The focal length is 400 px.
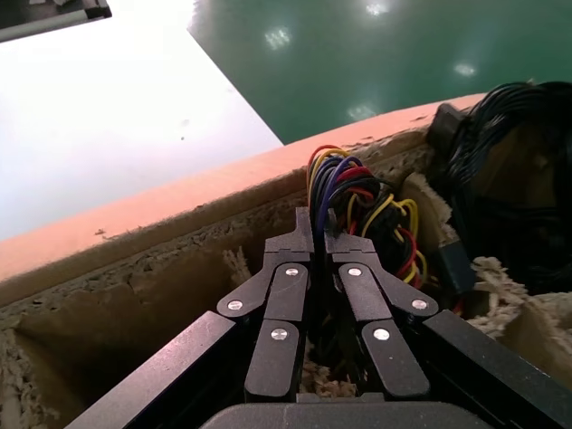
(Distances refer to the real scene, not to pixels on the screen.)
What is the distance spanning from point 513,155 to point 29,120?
2.125 ft

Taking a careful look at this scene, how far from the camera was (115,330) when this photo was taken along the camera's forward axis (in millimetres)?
178

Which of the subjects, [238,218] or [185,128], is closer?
[238,218]

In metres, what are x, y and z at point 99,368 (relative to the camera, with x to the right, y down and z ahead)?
(-0.087, 0.072, 0.183)

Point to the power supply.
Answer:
[358, 195]

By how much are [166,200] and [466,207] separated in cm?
14.3

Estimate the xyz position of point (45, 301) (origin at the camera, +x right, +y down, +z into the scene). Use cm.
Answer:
(-9.4, 3.4, 15.3)

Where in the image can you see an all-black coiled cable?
(536, 168)

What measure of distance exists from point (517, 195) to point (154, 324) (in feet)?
0.715

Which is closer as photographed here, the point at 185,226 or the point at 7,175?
the point at 185,226

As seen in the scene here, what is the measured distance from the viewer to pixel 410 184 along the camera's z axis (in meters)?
0.194

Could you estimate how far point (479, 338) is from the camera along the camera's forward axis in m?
0.088

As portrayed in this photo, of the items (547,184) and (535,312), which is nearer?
(535,312)

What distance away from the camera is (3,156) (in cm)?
55.4

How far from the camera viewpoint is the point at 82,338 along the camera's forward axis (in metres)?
0.169

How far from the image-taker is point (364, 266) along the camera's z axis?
118 millimetres

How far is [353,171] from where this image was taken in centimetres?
15.7

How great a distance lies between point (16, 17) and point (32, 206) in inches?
44.16

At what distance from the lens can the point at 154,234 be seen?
0.166 metres
